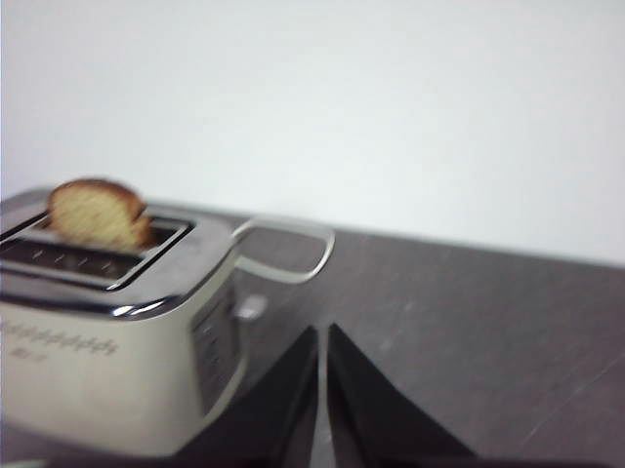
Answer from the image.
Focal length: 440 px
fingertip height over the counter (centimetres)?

around 29.5 centimetres

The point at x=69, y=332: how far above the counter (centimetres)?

around 15.8 centimetres

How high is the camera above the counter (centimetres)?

around 38.0 centimetres

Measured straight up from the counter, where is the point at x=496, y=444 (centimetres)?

around 0.0 centimetres

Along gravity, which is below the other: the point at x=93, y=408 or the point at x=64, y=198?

the point at x=93, y=408

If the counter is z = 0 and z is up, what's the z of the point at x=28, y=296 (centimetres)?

around 18.1 centimetres

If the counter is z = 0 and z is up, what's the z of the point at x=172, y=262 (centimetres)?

around 18.5 centimetres

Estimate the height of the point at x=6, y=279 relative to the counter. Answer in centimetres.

around 18.3 centimetres

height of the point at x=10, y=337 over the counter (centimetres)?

around 13.8 centimetres

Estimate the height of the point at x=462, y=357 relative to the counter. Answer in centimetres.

around 0.0 centimetres

